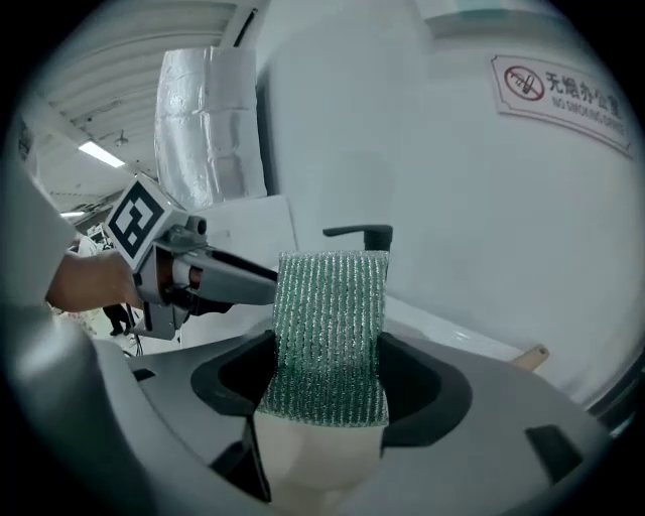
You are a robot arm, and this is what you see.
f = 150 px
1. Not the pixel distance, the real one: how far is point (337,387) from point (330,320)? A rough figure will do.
4 cm
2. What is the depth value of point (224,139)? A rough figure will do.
36 cm
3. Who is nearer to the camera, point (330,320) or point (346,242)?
point (330,320)
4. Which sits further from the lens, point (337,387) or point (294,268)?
point (294,268)
